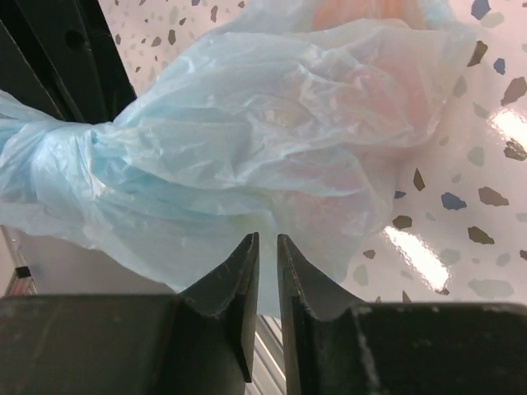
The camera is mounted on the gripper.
need to line the fingers up with the knot at (58, 156), which way, left or right?
That's left.

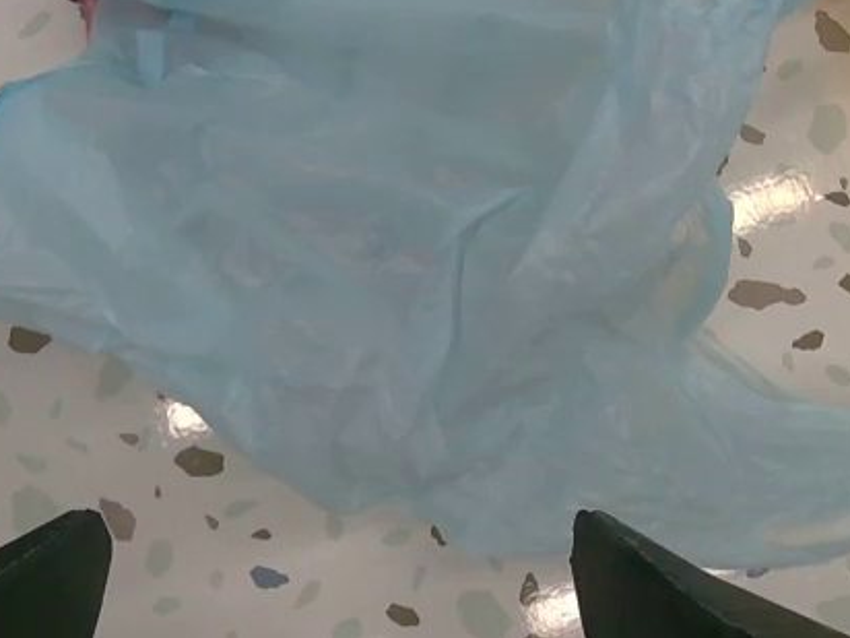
need to line the fingers up with the plastic bag at (409, 242), which way, left or right?
That's right.

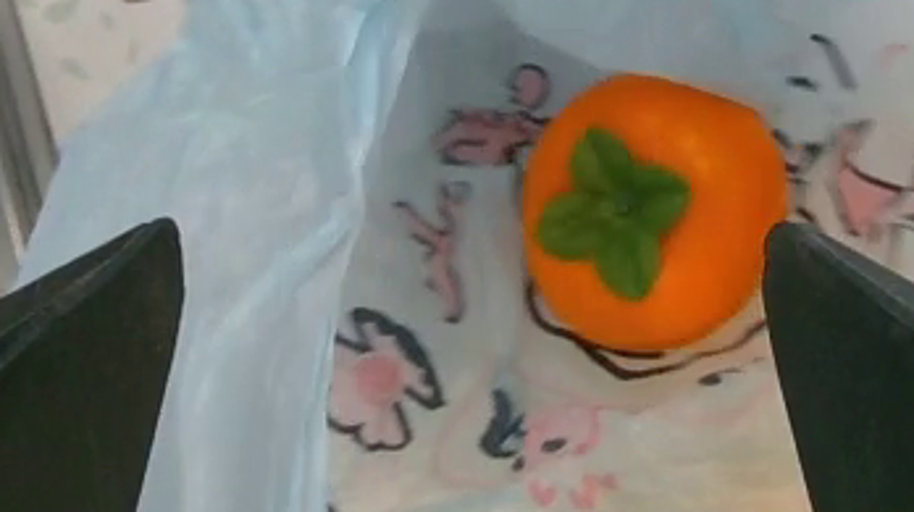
need to line the fingers up with the green leaf cap at (650, 200), which way, left or right?
That's right.

